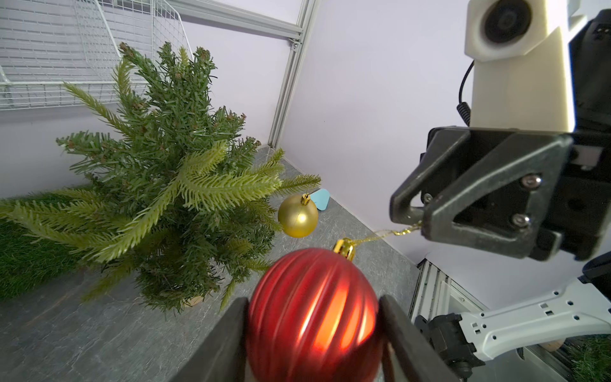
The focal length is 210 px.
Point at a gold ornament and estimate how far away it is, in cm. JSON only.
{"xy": [298, 212], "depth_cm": 29.0}
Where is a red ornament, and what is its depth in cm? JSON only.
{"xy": [312, 338], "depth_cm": 6.9}
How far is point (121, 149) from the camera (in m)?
0.195
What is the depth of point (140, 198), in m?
0.191
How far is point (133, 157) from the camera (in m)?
0.207
